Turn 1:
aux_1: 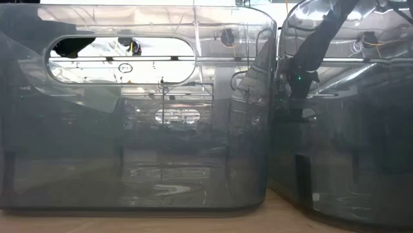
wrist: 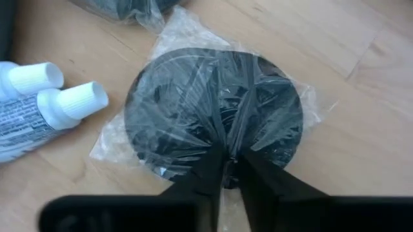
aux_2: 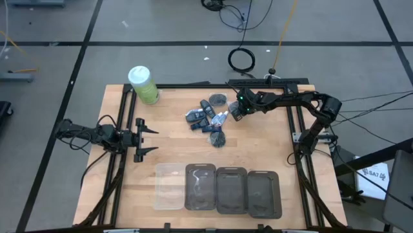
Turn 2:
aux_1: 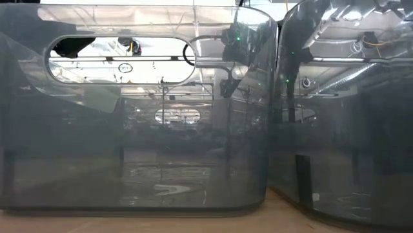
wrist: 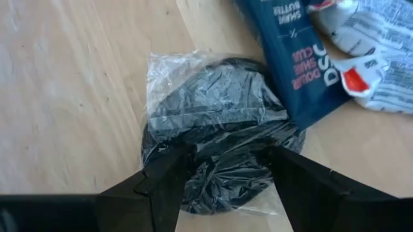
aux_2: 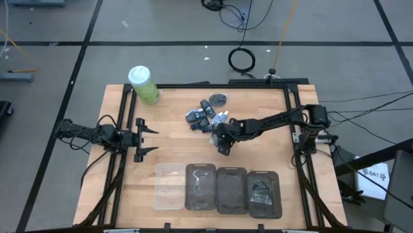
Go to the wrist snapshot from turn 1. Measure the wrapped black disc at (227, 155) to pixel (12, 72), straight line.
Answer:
10.9 cm
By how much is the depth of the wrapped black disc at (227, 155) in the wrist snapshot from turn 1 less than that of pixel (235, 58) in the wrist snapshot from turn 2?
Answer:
2.2 cm
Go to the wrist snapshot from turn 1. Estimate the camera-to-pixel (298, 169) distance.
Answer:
10.3 cm
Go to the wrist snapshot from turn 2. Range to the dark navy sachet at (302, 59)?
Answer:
11.0 cm
